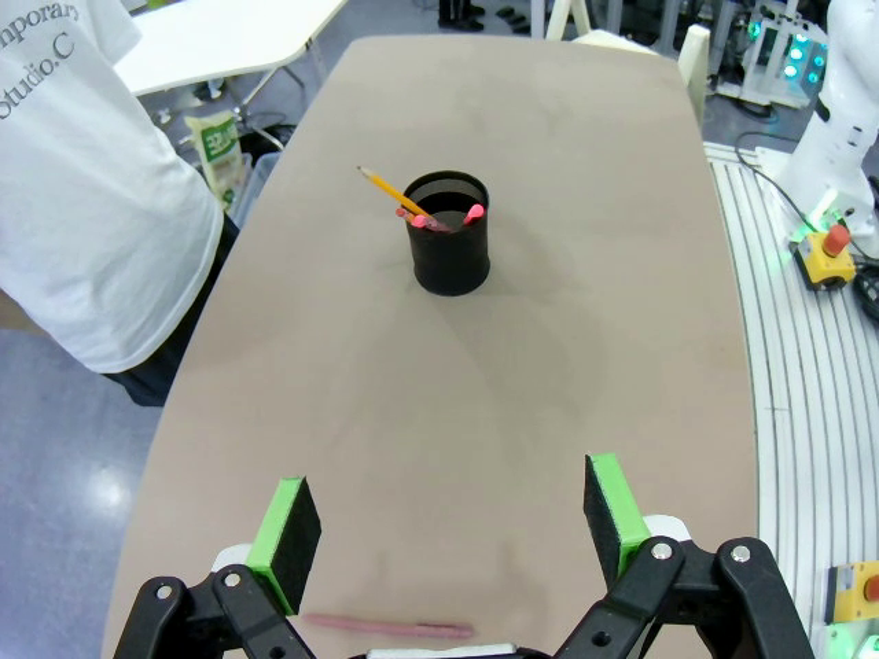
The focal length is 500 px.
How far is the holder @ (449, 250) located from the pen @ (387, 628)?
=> 33.7 centimetres
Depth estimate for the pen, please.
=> 36.3 centimetres
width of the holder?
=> 7.3 centimetres
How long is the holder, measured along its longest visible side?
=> 12.8 centimetres
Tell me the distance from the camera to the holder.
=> 45.5 centimetres
